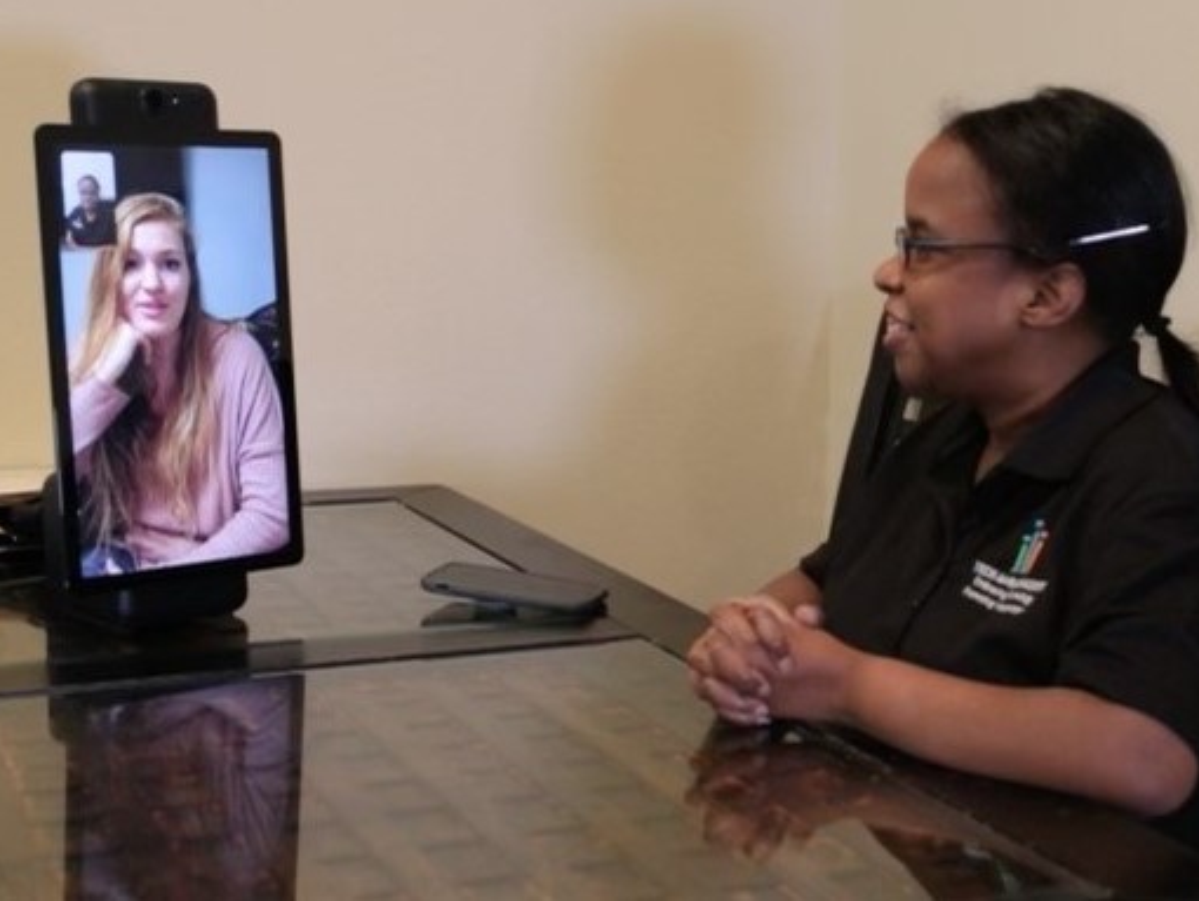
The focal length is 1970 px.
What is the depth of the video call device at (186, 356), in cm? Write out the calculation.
Endpoints: (162, 80), (176, 628)
Physical span ≈ 38.4 cm
Span in pixels = √((176 - 162)² + (628 - 80)²) = 548 px
Depth = focal length × physical span / span in pixels = 1970 × 38.4 / 548 = 138.0 cm
